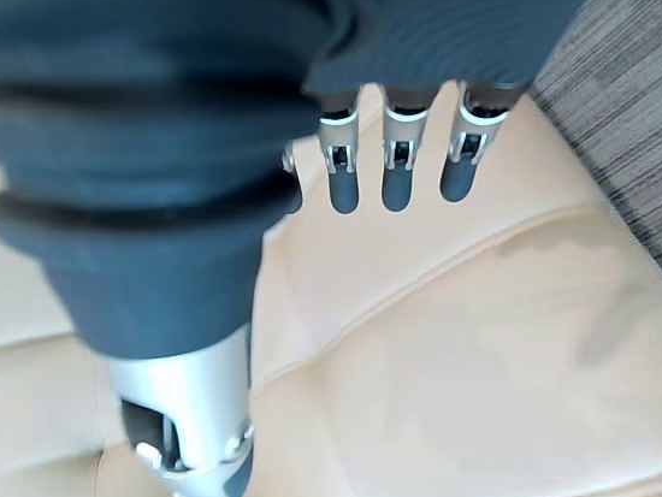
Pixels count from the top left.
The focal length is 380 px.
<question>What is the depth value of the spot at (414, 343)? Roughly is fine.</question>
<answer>Roughly 358 mm.</answer>
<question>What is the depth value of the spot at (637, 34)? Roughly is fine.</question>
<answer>Roughly 620 mm.</answer>
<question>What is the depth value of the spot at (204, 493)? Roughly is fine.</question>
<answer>Roughly 82 mm.</answer>
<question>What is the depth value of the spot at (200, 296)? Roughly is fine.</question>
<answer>Roughly 54 mm.</answer>
